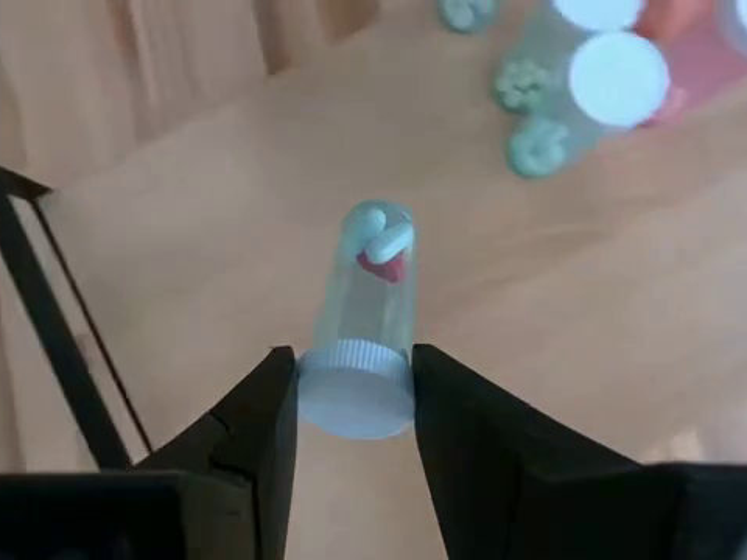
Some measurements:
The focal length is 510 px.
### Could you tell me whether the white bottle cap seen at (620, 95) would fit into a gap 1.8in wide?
yes

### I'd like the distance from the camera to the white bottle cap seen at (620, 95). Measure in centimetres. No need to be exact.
14cm

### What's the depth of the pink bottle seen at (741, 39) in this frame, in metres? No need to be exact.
0.14m

